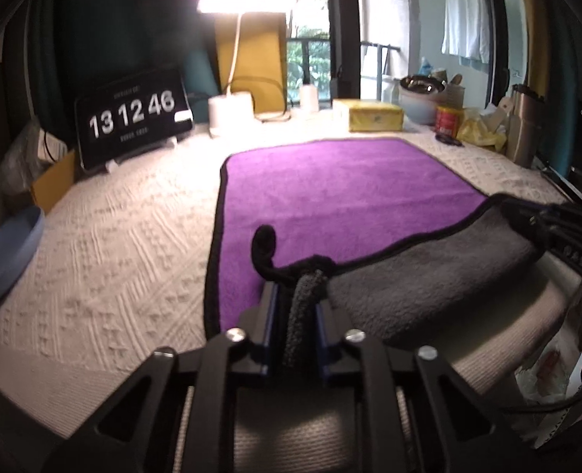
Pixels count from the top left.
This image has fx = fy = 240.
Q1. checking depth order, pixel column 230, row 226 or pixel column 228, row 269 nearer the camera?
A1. pixel column 228, row 269

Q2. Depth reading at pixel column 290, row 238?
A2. 177 millimetres

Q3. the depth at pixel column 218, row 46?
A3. 354 millimetres

